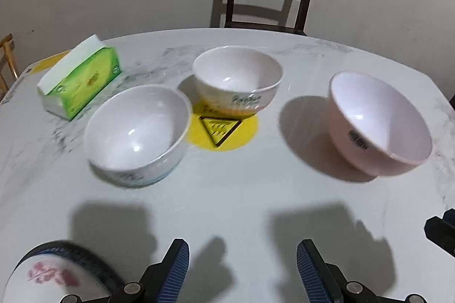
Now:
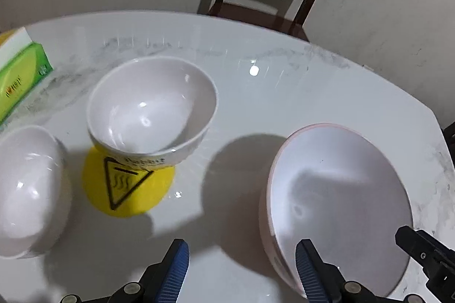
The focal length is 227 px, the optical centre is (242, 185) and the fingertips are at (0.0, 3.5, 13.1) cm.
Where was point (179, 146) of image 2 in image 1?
[268, 88]
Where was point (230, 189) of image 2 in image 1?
[300, 128]
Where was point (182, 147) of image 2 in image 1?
[270, 88]
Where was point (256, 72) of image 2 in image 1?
[288, 61]
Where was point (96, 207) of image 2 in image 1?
[202, 147]
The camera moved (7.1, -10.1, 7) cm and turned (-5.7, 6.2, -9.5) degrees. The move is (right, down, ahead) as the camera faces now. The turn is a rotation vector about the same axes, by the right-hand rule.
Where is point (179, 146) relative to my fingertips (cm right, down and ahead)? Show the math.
In image 1: (268, 88)
Lens distortion: too large to triangulate
Depth by eye: about 15.7 cm
Right of the camera: about -4.5 cm
Down from the camera: about -2.8 cm
From the fingertips = (right, down, depth) - fingertips = (-4.5, -2.8, 15.7) - (0.0, 3.5, 13.1) = (-4.5, -6.3, 2.6) cm
Is that point where the fingertips would close? no
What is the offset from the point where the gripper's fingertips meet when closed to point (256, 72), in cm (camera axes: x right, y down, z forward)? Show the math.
In image 1: (288, 61)
Lens distortion: too large to triangulate
Depth by eye: about 29.8 cm
Right of the camera: about 2.0 cm
Down from the camera: about -16.2 cm
From the fingertips = (right, down, depth) - fingertips = (2.0, -16.2, 29.8) - (0.0, 3.5, 13.1) = (2.0, -19.7, 16.7) cm
Is that point where the fingertips would close? no
